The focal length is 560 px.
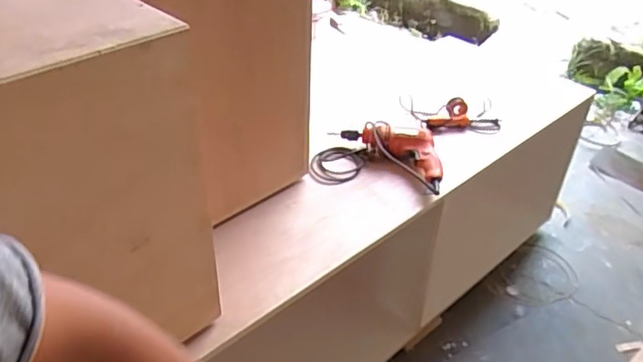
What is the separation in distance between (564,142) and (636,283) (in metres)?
0.560

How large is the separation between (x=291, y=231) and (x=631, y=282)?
136.3cm

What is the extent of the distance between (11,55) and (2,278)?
39.9 centimetres

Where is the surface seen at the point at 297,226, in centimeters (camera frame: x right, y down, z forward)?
(-5.2, 9.7, 120.2)

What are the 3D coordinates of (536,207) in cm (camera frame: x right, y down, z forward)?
(76.9, 9.6, 201.2)

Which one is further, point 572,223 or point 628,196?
point 628,196

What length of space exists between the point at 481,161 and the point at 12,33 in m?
1.162

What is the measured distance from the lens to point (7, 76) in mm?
557

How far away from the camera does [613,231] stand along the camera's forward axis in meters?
2.166

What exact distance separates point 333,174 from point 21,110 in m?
0.891

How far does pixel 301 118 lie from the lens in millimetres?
1285

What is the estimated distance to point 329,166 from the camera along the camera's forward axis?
1.388m

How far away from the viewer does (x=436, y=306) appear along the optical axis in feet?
5.413

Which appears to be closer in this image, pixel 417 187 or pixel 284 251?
pixel 284 251

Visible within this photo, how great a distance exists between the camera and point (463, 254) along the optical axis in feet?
5.787

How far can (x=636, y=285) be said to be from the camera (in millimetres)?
1913

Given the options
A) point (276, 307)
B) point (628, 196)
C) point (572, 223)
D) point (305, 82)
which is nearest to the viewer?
point (276, 307)

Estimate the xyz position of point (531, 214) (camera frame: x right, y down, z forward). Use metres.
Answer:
(0.750, 0.119, 2.014)

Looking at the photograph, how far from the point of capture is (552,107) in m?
1.775

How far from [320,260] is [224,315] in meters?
0.223

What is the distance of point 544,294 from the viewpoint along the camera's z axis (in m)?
1.876

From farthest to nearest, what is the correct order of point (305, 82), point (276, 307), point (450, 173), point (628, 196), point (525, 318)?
point (628, 196)
point (525, 318)
point (450, 173)
point (305, 82)
point (276, 307)

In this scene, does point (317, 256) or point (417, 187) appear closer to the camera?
point (317, 256)
